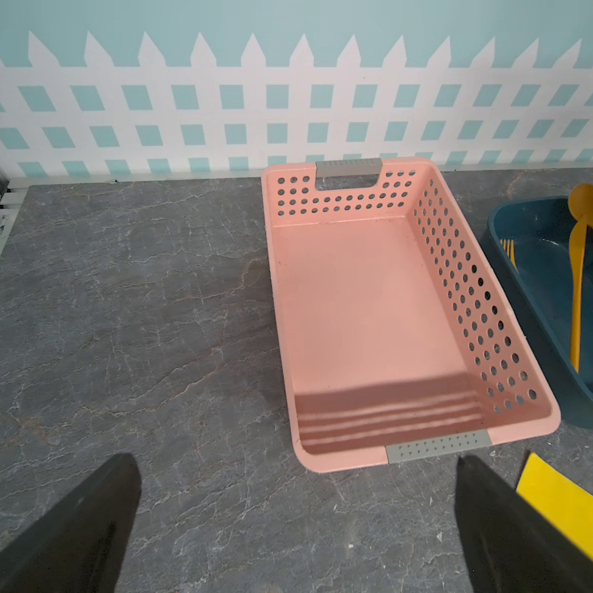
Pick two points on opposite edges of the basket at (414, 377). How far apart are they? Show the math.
Actual span ≈ 30.0 cm
Edges: (387, 159), (430, 456)
Span in the image = √((430 − 387)² + (456 − 159)²) = 300 px
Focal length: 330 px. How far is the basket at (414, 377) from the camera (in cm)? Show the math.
Distance from the camera = focal length × actual span / span in the image = 330 × 30.0 / 300 = 33.0 cm
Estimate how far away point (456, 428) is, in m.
0.324
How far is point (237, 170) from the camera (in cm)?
53.0
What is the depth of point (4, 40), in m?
0.363
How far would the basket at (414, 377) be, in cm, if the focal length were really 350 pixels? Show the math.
Distance from the camera = focal length × actual span / span in the image = 350 × 30.0 / 300 = 35.0 cm
